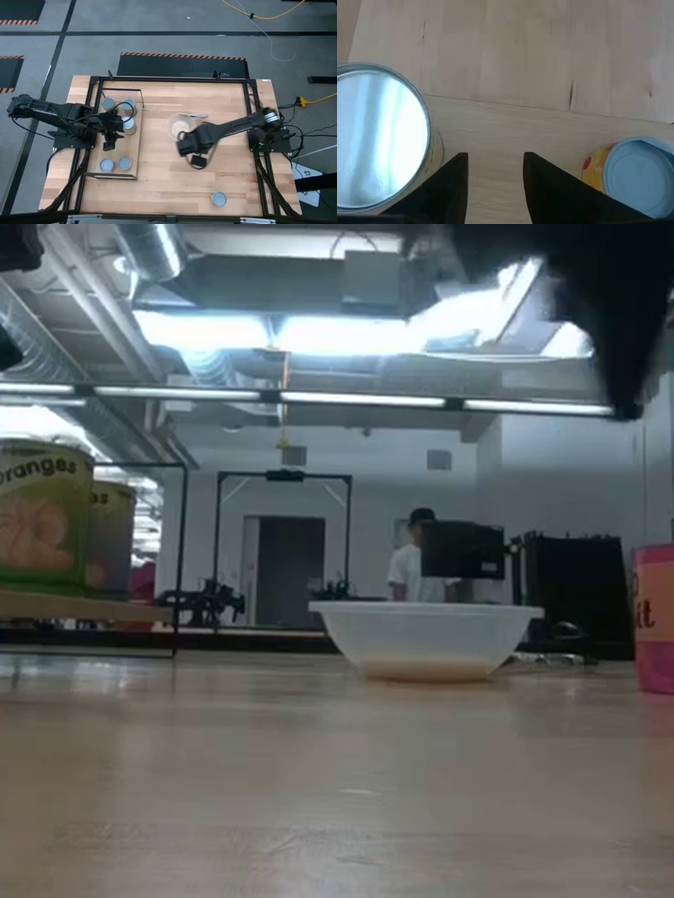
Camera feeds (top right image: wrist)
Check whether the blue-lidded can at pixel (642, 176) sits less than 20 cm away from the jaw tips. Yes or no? Yes
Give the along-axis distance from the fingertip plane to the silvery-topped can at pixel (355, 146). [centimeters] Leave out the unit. 0.8
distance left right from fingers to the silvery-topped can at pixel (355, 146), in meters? left 0.061
